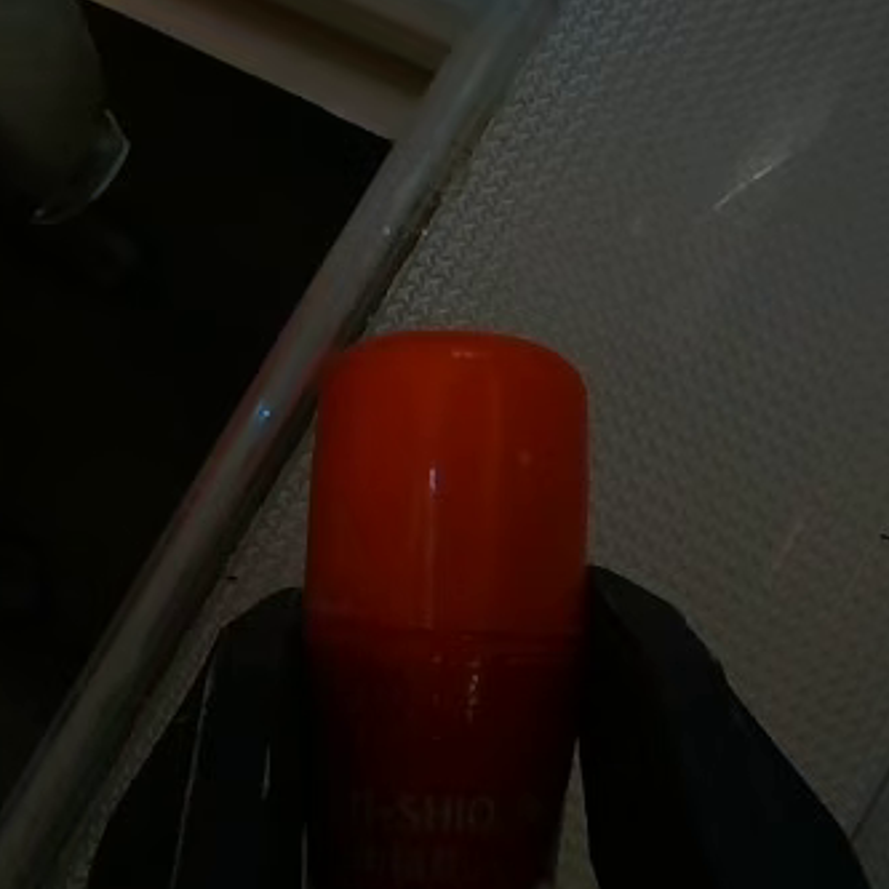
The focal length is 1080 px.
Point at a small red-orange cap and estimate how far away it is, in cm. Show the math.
Pixel: (447, 489)
Endpoints: (441, 628), (460, 332)
Size in the image = √((460 − 441)² + (628 − 332)²) = 297 px
Physical size ≈ 2.5 cm
Depth = focal length × physical size / size in the image = 1080 × 2.5 / 297 = 9.1 cm
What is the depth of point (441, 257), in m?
0.136
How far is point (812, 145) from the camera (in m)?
0.144
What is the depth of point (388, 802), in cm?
8.9
